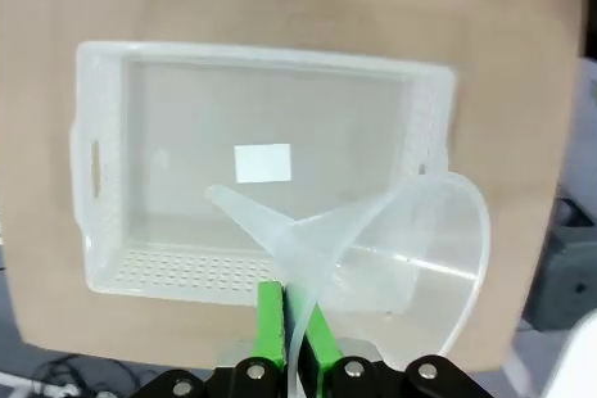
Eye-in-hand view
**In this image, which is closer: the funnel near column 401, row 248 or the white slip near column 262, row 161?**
The funnel sits closer.

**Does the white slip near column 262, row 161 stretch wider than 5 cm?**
nope

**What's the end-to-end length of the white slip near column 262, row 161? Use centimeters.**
Around 5.1 cm, longest side.

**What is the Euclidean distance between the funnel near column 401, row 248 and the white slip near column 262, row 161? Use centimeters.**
Straight line: 26.2 cm.

